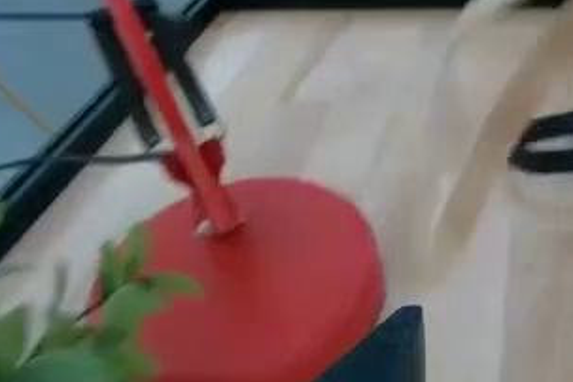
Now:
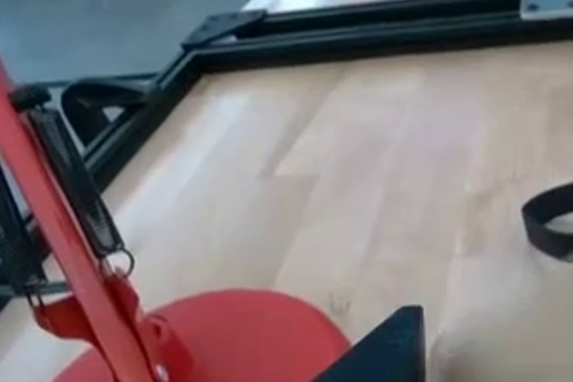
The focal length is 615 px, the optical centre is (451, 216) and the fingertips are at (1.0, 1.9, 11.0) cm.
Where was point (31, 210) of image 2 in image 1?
[145, 89]
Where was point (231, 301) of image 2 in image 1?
[274, 185]
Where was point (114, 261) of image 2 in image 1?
[210, 130]
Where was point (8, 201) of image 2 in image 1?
[132, 79]
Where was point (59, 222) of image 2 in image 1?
[165, 98]
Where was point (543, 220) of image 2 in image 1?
[518, 144]
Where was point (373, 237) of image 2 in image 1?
[379, 150]
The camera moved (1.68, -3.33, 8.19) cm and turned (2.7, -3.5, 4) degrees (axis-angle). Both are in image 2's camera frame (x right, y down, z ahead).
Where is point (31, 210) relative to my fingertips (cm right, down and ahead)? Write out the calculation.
Same point in image 1: (145, 89)
Lens distortion: small
Without the rotation = (145, 89) rotated by (-2.7, 3.5, -4) degrees = (186, 142)
Parallax in x = 186 - 31 = 155 px
Pixels from centre = 186 - 451 = -265 px
Depth = (focal length × move right - pixels from centre × move ahead) / parallax = (615 × 1.68 - (-265) × 8.19) / 155 = (1033.2 - (-2170.35)) / 155 = 3203.55 / 155 = 20.7 cm
Right of the camera ≈ -14.4 cm
Down from the camera ≈ -0.2 cm
From the fingertips = (right, down, depth) - fingertips = (-14.4, -0.2, 20.7) - (1.0, 1.9, 11.0) = (-15.4, -2.1, 9.7) cm
Between the fingers? no
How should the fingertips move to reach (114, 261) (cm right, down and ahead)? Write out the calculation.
Same point in image 1: (210, 130)
Lens distortion: small
Without the rotation = (210, 130) rotated by (-2.7, 3.5, -4) degrees = (249, 176)
Parallax in x = 249 - 114 = 135 px
Pixels from centre = 249 - 451 = -202 px
Depth = (focal length × move right - pixels from centre × move ahead) / parallax = (615 × 1.68 - (-202) × 8.19) / 135 = (1033.2 - (-1654.38)) / 135 = 2687.58 / 135 = 19.9 cm
Right of the camera = (x - centre x) × depth / focal length = (114 - 451) × 19.9 / 615 = -10.9 cm
Down from the camera = (y - centre y) × depth / focal length = (261 - 216) × 19.9 / 615 = 1.5 cm
From the fingertips = (right, down, depth) - fingertips = (-10.9, 1.5, 19.9) - (1.0, 1.9, 11.0) = (-11.9, -0.4, 8.9) cm
Between the fingers? no
